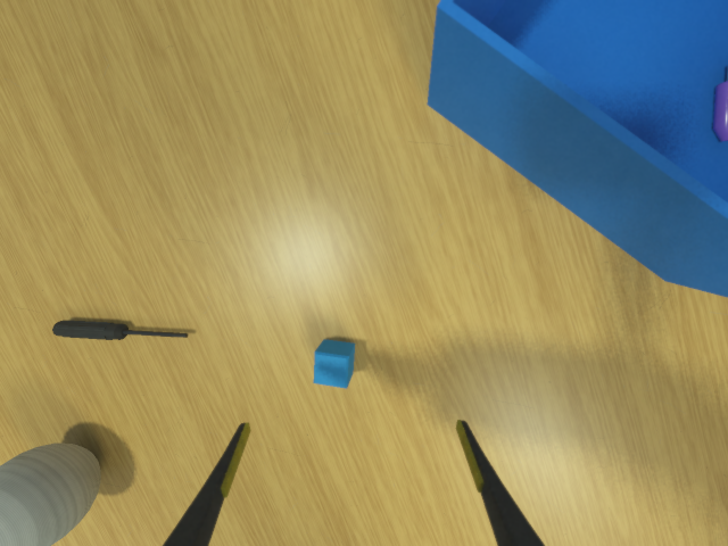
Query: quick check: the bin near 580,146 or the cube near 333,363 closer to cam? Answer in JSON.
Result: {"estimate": "bin"}
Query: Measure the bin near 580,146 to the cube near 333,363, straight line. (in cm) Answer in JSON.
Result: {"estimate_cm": 14.4}
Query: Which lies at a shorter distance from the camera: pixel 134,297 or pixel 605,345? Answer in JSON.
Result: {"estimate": "pixel 605,345"}
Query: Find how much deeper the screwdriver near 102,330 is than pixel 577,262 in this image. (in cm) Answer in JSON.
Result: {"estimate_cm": 4.6}
